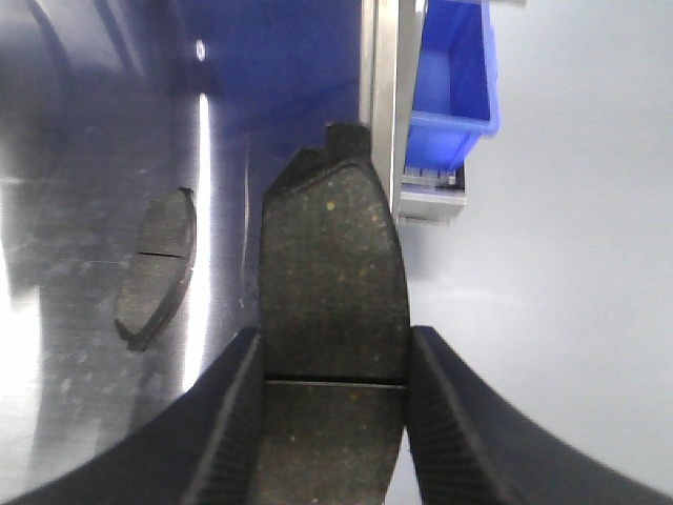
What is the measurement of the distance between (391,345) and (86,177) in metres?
0.34

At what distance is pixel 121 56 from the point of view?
1.409 feet

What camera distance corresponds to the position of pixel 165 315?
32.6 cm

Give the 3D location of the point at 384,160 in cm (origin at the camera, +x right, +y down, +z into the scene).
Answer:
(3.0, -5.5, 37.7)

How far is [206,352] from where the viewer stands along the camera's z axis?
32.1cm

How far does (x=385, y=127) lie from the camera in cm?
39.0

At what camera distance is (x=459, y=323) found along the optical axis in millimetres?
1126

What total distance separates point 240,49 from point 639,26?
148.1cm

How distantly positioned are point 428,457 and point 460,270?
3.622 feet

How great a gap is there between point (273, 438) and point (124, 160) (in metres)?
0.32

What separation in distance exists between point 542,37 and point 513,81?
192mm

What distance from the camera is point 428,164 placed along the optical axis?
1075mm

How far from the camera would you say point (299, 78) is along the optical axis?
41.2 cm

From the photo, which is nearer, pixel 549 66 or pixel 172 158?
pixel 172 158

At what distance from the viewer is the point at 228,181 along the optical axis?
1.231 feet

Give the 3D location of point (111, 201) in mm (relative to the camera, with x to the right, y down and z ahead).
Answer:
(-165, -25, 371)

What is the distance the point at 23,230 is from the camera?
0.36m

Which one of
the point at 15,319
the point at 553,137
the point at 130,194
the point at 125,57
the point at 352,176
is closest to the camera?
the point at 352,176

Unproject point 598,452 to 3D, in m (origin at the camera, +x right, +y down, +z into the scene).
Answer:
(0.483, 0.411, 1.001)

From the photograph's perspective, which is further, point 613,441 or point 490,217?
point 490,217

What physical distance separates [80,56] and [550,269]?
1035 mm

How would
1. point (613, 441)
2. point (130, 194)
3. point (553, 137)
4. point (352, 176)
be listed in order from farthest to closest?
point (553, 137)
point (613, 441)
point (130, 194)
point (352, 176)

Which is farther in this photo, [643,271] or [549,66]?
[549,66]
